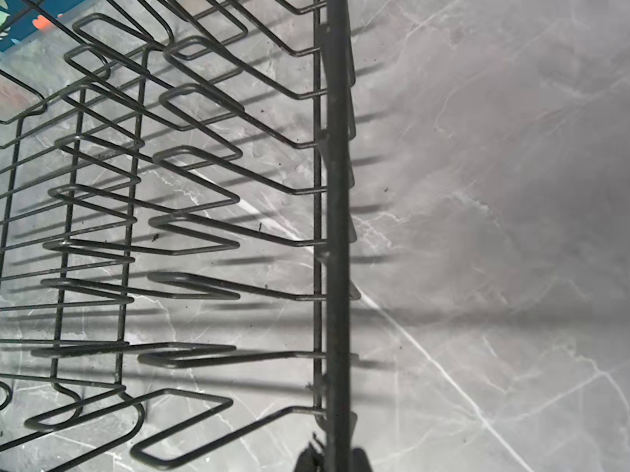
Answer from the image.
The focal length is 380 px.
Query: I want to know how far the point at (497,31) is from the camera. Roughly is fine.
Result: 19 cm
Query: What's the distance from my viewpoint to the point at (477,181)? Roughly is fine.
Result: 18 cm
Query: Distance between the point at (372,61) and the point at (505,332) please
Roughly is fine.
Result: 15 cm
Query: How far does the point at (580,22) sit from the point at (160,334)? Roughly is fine.
Result: 29 cm
Query: Let me know the depth of the point at (548,236). Roughly is fine.
Result: 16 cm
Query: The point at (160,334) is less than 20 cm from camera, true? Yes or no?
Result: no
